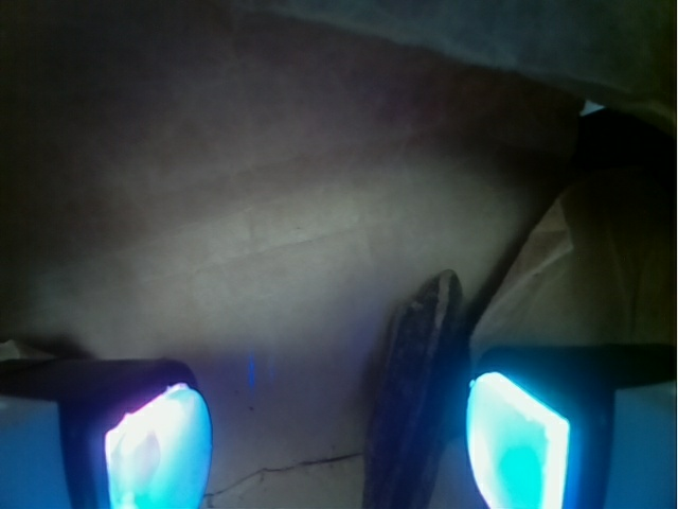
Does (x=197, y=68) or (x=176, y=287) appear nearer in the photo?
(x=197, y=68)

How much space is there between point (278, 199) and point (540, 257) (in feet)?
0.222

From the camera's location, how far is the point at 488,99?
3.24 inches

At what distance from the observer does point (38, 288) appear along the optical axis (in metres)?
0.087

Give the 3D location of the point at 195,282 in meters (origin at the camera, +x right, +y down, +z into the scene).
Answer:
(-0.033, 0.006, 0.091)

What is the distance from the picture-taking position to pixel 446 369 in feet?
0.266

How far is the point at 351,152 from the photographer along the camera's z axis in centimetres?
8.6

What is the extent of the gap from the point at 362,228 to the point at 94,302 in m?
0.073

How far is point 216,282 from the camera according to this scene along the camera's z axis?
91 millimetres

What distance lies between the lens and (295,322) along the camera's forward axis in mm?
92

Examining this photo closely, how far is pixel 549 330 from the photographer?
91 millimetres

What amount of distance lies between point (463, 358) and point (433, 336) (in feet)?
0.035

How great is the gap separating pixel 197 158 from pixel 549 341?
10.2cm

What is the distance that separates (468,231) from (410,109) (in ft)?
0.113

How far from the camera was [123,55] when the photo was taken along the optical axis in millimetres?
63

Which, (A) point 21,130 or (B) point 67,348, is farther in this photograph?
(B) point 67,348

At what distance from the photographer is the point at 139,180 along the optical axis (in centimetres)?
8.2

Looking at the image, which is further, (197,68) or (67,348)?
(67,348)

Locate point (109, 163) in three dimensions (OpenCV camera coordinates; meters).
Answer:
(-0.049, -0.022, 0.078)

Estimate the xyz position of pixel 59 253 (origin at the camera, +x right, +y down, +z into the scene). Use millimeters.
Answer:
(-67, -1, 86)
